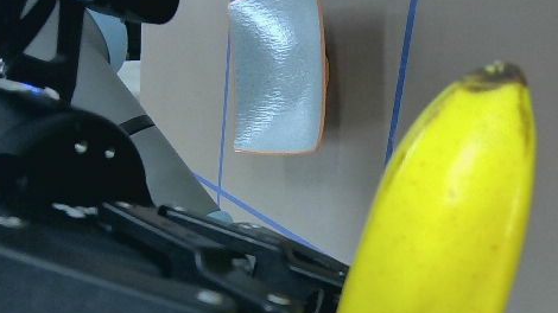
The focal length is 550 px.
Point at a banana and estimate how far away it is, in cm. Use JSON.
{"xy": [429, 280], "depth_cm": 12.3}
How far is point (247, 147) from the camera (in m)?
0.754
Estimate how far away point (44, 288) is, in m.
0.104
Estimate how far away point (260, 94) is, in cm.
73.4
